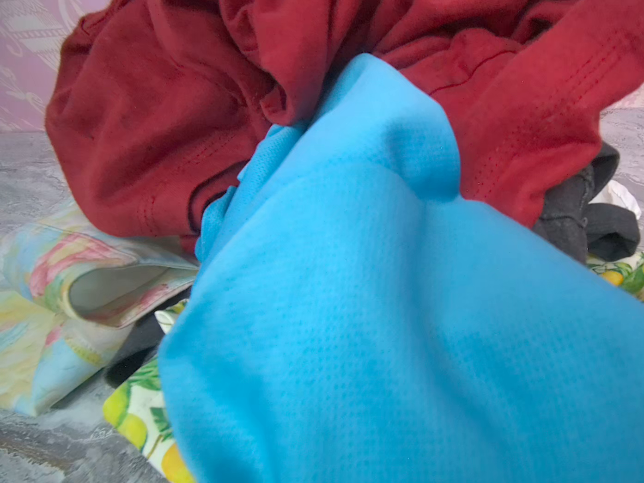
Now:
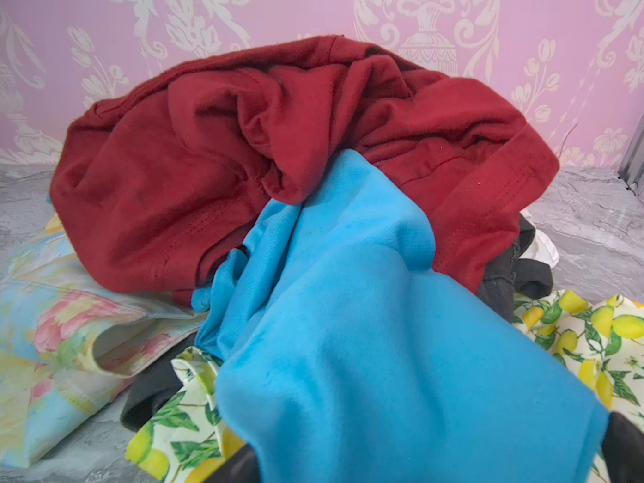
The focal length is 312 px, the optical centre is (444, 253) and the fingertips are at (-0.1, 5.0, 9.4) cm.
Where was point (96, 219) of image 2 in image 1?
[89, 152]
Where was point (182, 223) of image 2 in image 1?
[176, 155]
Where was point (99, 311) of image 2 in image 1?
[89, 254]
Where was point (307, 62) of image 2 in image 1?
out of view
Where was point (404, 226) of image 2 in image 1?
[398, 126]
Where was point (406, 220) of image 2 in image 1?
[401, 114]
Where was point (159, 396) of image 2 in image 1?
[149, 353]
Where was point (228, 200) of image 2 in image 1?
[229, 132]
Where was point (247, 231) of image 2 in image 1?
[244, 164]
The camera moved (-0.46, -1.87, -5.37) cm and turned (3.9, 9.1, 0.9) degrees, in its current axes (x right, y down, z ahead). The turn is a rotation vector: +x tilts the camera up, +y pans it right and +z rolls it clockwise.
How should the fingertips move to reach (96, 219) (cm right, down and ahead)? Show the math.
Same point in image 1: (89, 152)
Lens distortion: small
Without the rotation = (89, 152) rotated by (-3.9, -9.1, -0.9) degrees = (-42, 161)
Parallax in x = -42 - 96 = -138 px
Pixels from centre = -42 - 444 = -486 px
Depth = (focal length * move right - pixels from centre * move ahead) / parallax = (312 * (-0.46) - (-486) * (-5.37)) / (-138) = (-143.52 - 2609.82) / (-138) = -2753.34 / (-138) = 20.0 cm
Right of the camera ~ -22.4 cm
Down from the camera ~ -2.0 cm
From the fingertips = (right, down, depth) - fingertips = (-22.4, -2.0, 20.0) - (-0.1, 5.0, 9.4) = (-22.3, -7.0, 10.6) cm
If I closed now, would that point be between the fingertips? no
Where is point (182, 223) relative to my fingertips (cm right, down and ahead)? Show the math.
Same point in image 1: (176, 155)
Lens distortion: small
Without the rotation = (176, 155) rotated by (-3.9, -9.1, -0.9) degrees = (81, 168)
Parallax in x = 81 - 182 = -101 px
Pixels from centre = 81 - 444 = -363 px
Depth = (focal length * move right - pixels from centre * move ahead) / parallax = (312 * (-0.46) - (-363) * (-5.37)) / (-101) = (-143.52 - 1949.31) / (-101) = -2092.83 / (-101) = 20.7 cm
Right of the camera = (x - centre x) * depth / focal length = (182 - 444) * 20.7 / 312 = -17.4 cm
Down from the camera = (y - centre y) * depth / focal length = (223 - 253) * 20.7 / 312 = -2.0 cm
From the fingertips = (right, down, depth) - fingertips = (-17.4, -2.0, 20.7) - (-0.1, 5.0, 9.4) = (-17.3, -7.0, 11.3) cm
If I closed now, would that point be between the fingertips? no
